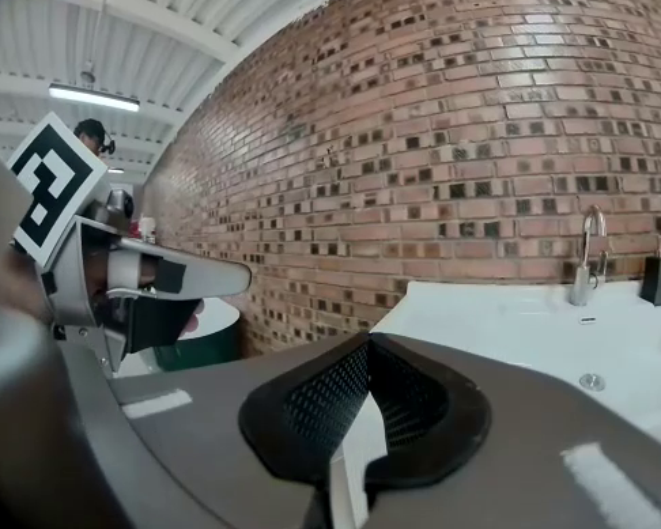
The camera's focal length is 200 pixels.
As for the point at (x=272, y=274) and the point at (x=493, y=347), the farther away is the point at (x=272, y=274).
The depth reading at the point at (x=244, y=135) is 1.170m.
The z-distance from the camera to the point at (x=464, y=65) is 0.398m.
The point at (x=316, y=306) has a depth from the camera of 0.925m.
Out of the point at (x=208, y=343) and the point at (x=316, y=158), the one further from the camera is the point at (x=208, y=343).
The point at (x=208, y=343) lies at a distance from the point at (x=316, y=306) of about 0.676m.
